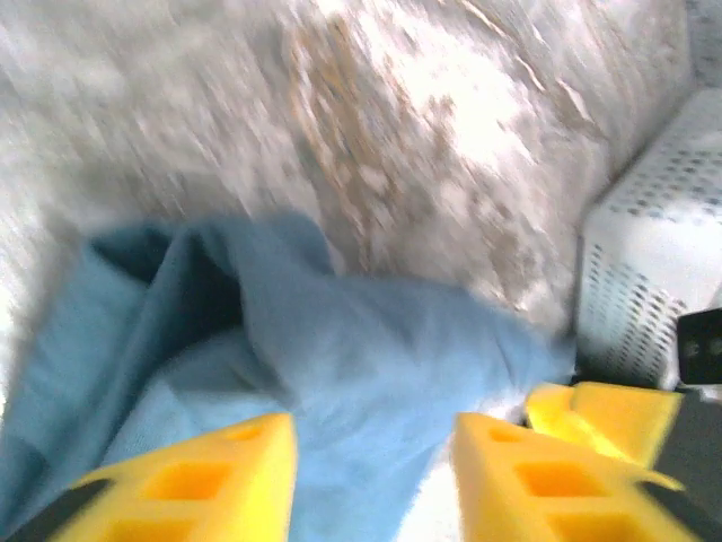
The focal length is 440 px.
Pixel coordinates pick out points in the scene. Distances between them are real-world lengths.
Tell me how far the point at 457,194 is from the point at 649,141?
0.841ft

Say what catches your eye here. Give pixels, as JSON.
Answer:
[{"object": "rumpled blue t-shirt", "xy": [339, 361]}]

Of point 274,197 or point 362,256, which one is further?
point 362,256

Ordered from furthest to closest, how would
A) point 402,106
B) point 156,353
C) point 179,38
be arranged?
point 402,106 → point 156,353 → point 179,38

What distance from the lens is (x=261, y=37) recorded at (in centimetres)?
12.5

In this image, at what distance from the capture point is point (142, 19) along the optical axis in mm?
104

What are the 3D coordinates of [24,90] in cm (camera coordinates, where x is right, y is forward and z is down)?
(-7.5, 9.6, -4.0)

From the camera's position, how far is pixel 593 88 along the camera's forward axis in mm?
273

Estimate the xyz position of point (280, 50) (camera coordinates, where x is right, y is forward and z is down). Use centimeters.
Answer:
(-2.6, 13.0, -6.6)

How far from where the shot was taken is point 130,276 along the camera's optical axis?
5.00 inches

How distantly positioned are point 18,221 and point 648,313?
1.176 feet

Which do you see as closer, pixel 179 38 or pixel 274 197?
pixel 179 38

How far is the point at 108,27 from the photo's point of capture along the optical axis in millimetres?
101

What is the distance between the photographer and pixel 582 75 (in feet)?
0.845

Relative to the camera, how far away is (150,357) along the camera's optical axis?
132mm

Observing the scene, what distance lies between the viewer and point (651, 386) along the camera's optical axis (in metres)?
0.344

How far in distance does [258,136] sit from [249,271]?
4.2 centimetres
